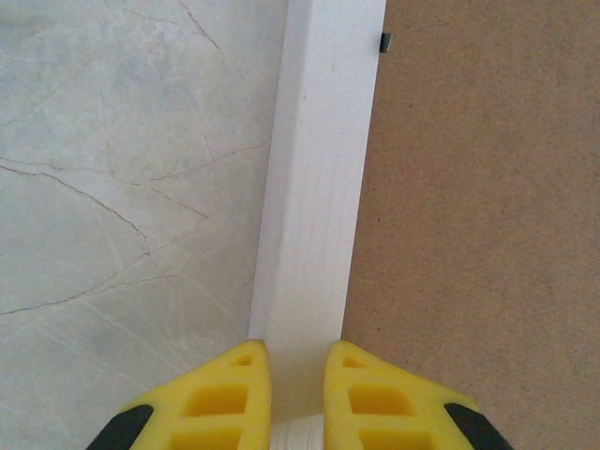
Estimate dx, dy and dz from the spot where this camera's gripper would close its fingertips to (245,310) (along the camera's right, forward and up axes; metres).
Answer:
(-0.015, 0.016, 0.010)

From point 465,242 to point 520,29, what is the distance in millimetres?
72

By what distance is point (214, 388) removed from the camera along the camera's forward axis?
0.070m

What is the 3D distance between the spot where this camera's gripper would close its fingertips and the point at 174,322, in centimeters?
3.7

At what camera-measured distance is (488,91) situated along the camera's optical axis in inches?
4.64

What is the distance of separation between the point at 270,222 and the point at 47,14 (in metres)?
0.073

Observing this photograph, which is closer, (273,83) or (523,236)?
(273,83)

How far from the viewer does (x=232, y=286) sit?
4.19 inches

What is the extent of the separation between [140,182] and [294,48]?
5.2cm

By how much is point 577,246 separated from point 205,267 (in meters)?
0.131

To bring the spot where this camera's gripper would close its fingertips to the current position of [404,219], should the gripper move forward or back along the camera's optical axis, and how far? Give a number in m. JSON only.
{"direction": "forward", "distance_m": 0.021}

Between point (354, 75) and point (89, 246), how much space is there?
0.258ft

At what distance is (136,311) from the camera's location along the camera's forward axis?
0.100m

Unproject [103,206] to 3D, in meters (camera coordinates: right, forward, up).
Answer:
(-0.050, 0.095, 0.005)

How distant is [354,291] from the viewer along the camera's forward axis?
0.369 ft

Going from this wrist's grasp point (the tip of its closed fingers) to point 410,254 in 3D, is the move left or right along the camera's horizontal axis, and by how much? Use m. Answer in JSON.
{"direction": "right", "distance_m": 0.035}

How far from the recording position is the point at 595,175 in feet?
0.433

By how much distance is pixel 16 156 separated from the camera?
8.9 centimetres

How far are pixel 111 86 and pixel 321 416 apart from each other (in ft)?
0.298

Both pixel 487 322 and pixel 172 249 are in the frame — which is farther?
pixel 487 322

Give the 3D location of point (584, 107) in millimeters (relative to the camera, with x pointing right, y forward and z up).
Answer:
(102, 128, 42)

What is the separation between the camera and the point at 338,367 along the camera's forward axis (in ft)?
0.252

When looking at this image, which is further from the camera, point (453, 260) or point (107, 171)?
point (453, 260)

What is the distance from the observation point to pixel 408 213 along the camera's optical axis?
0.375 feet

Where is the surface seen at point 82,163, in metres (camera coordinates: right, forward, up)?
(-0.054, 0.093, 0.016)
